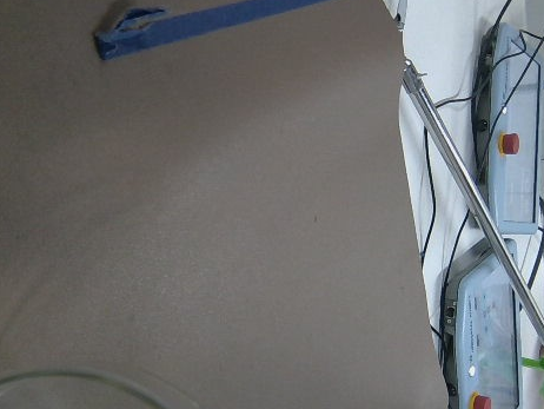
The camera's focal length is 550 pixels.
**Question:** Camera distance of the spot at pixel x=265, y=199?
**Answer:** 286 millimetres

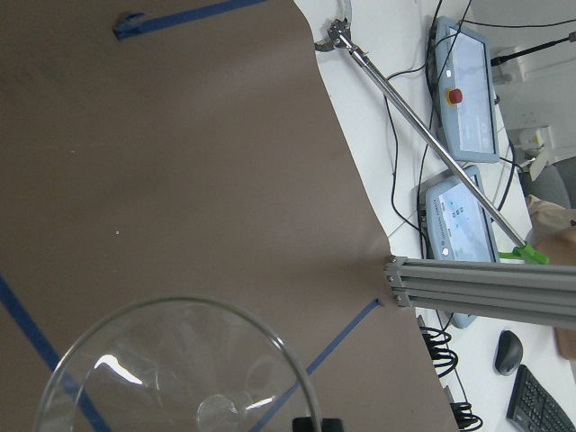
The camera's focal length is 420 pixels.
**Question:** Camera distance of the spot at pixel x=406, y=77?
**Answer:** 796 millimetres

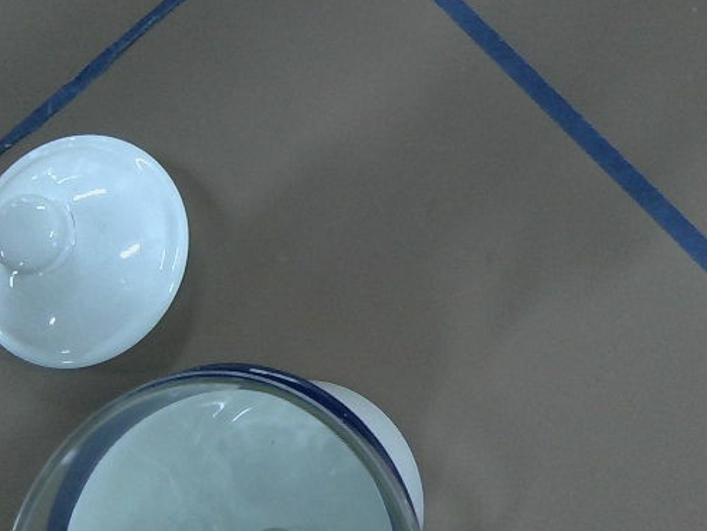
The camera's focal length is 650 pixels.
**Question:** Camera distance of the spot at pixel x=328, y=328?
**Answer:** 289 millimetres

